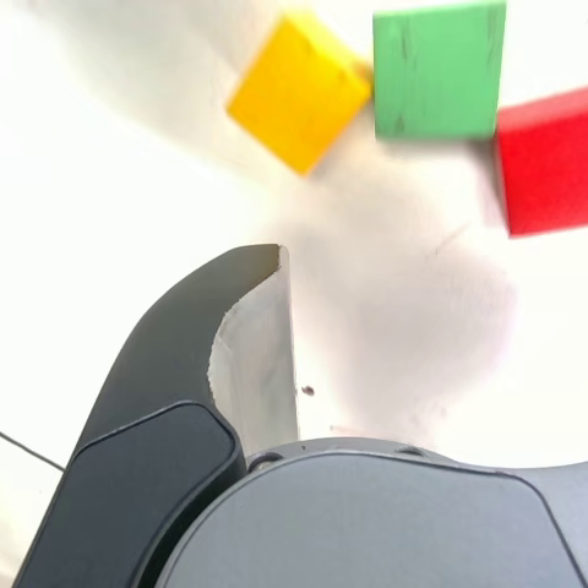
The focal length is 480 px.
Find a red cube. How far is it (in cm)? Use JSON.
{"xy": [570, 158], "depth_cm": 15.4}
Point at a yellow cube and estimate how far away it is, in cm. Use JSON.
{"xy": [299, 91], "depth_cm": 16.7}
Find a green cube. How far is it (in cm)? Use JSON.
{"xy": [439, 69], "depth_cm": 15.3}
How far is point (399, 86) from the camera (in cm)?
15.9
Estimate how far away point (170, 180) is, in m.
0.244
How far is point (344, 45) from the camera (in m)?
0.184
